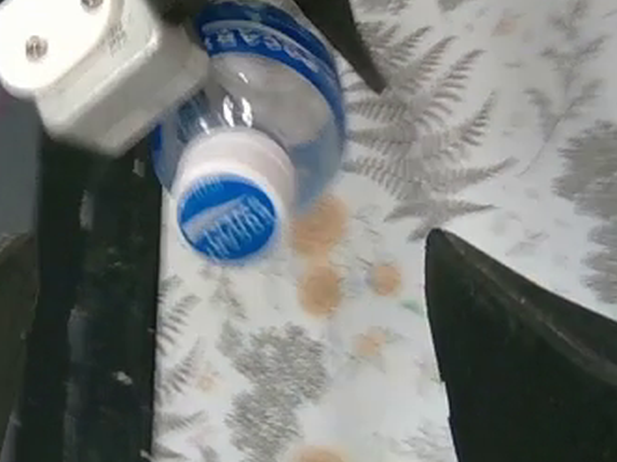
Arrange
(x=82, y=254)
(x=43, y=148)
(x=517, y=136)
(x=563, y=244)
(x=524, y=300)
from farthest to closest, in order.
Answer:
(x=43, y=148)
(x=82, y=254)
(x=517, y=136)
(x=563, y=244)
(x=524, y=300)

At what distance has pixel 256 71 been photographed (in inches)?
7.93

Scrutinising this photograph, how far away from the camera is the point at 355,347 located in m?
0.416

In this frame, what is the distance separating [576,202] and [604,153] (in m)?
0.029

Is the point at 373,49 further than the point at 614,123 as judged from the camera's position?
Yes

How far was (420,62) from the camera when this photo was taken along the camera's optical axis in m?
0.446

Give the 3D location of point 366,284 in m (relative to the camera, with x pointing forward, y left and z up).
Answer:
(0.423, -0.032, -0.029)

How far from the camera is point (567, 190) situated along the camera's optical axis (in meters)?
0.388

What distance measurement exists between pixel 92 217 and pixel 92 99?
376 mm

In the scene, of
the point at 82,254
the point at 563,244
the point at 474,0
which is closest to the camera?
the point at 563,244

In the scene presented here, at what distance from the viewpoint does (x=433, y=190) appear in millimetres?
420

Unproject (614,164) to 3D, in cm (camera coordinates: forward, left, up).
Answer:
(38.1, -15.3, 3.4)

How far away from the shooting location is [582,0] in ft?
1.347

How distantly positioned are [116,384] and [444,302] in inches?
15.24

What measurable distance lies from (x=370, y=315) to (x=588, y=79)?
0.173 meters

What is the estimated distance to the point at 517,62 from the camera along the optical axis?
41.8 cm

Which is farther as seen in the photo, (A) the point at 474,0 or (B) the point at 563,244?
(A) the point at 474,0

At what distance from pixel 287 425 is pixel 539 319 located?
0.336m

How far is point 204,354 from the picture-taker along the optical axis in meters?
0.457

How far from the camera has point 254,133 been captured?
0.186 m

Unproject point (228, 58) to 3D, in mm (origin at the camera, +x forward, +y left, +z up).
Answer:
(203, 23, 49)

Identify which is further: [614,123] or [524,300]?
[614,123]

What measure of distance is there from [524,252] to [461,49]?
0.128 metres
